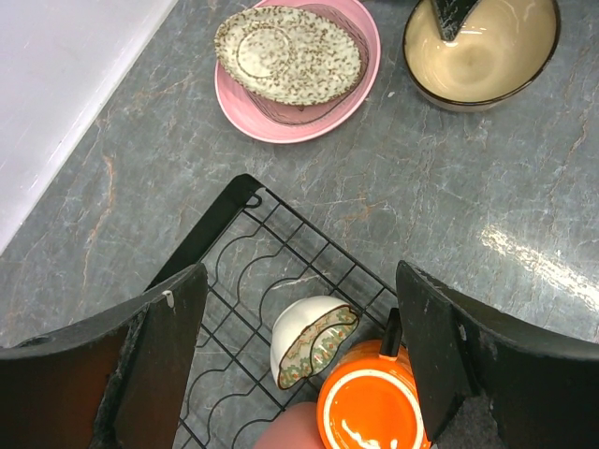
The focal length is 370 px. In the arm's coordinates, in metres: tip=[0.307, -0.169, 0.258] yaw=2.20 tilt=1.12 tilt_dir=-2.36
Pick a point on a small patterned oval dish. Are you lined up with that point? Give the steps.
Small patterned oval dish: at (306, 345)
Spot straight below the gripper: (376, 293)
Gap right in the picture ≈ -0.072 m
Gap up in the picture ≈ -0.051 m
Picture right, in the arm's axes = (cos(yaw), sin(yaw)) = (cos(2.20), sin(2.20)) = (-0.589, 0.808)
Picture up, in the arm's axes = (-sin(yaw), cos(yaw)) = (-0.808, -0.589)
Move = gap right × picture right + gap up × picture up = -0.072 × (-0.589, 0.808) + (-0.051) × (-0.808, -0.589) = (0.084, -0.028) m
Target = tip + move = (0.307, -0.169) + (0.084, -0.028) = (0.391, -0.197) m
Distance to move = √(0.084² + (-0.028)²) = 0.089 m
Lined up (within 0.02 m)? 0.089 ≥ 0.02, so no
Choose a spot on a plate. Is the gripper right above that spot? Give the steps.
Plate: at (267, 121)
Spot straight below the gripper: (376, 293)
Gap right in the picture ≈ -0.111 m
Gap up in the picture ≈ 0.197 m
Picture right, in the arm's axes = (cos(yaw), sin(yaw)) = (cos(2.20), sin(2.20)) = (-0.589, 0.808)
Picture up, in the arm's axes = (-sin(yaw), cos(yaw)) = (-0.808, -0.589)
Move = gap right × picture right + gap up × picture up = -0.111 × (-0.589, 0.808) + 0.197 × (-0.808, -0.589) = (-0.094, -0.206) m
Target = tip + move = (0.307, -0.169) + (-0.094, -0.206) = (0.213, -0.375) m
Distance to move = √((-0.094)² + (-0.206)²) = 0.226 m
Lined up (within 0.02 m)? 0.226 ≥ 0.02, so no
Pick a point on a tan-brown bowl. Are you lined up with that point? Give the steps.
Tan-brown bowl: at (504, 46)
Spot straight below the gripper: (376, 293)
Gap right in the picture ≈ 0.142 m
Gap up in the picture ≈ 0.238 m
Picture right, in the arm's axes = (cos(yaw), sin(yaw)) = (cos(2.20), sin(2.20)) = (-0.589, 0.808)
Picture up, in the arm's axes = (-sin(yaw), cos(yaw)) = (-0.808, -0.589)
Move = gap right × picture right + gap up × picture up = 0.142 × (-0.589, 0.808) + 0.238 × (-0.808, -0.589) = (-0.276, -0.025) m
Target = tip + move = (0.307, -0.169) + (-0.276, -0.025) = (0.031, -0.194) m
Distance to move = √((-0.276)² + (-0.025)²) = 0.277 m
Lined up (within 0.02 m)? 0.277 ≥ 0.02, so no
